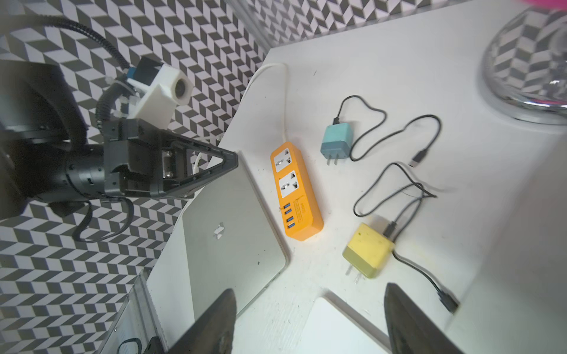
Of the teal charger and the orange power strip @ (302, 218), the one the claw is nearest to is the orange power strip.
To reach the laptop, the hand has to go left.
The forward offset of the laptop from the gripper's fingertips along the tool axis is 18.6 cm.
